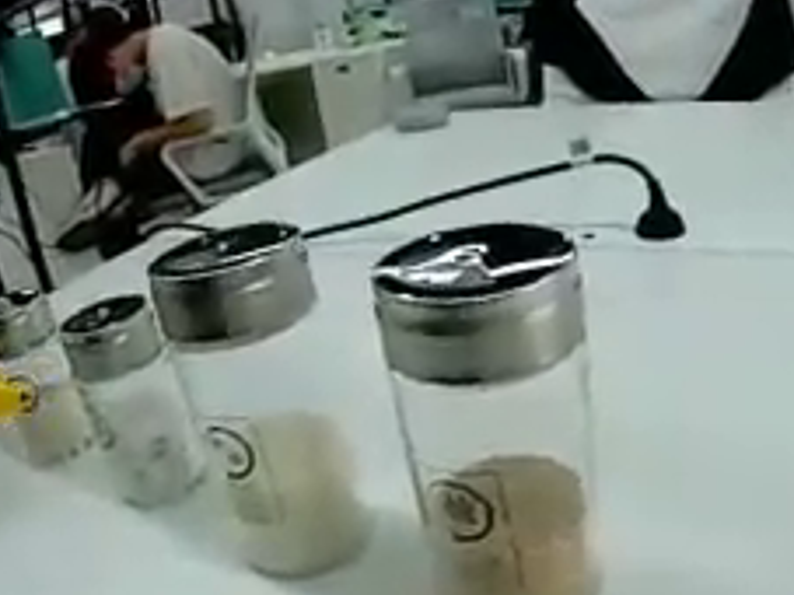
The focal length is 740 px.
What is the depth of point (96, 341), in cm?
28.1
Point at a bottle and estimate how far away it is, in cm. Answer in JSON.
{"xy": [477, 309], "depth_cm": 16.6}
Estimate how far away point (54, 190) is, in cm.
212.9
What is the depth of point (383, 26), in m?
4.08
